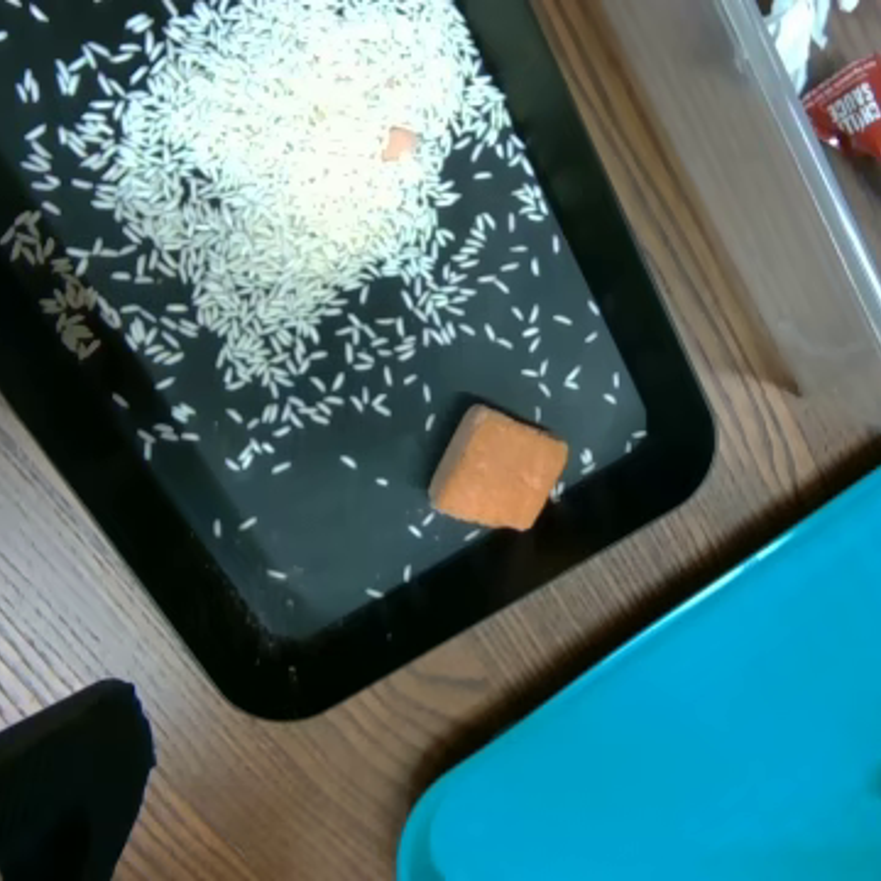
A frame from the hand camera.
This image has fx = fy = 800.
If this photo were rotated 90 degrees counterclockwise, would the orange cube at (505, 461) be below or above the red wrapper at (847, 101)?

below

If this picture were rotated 180 degrees, would the orange cube at (505, 461) end up to the right or left of the red wrapper at (847, 101)?

right

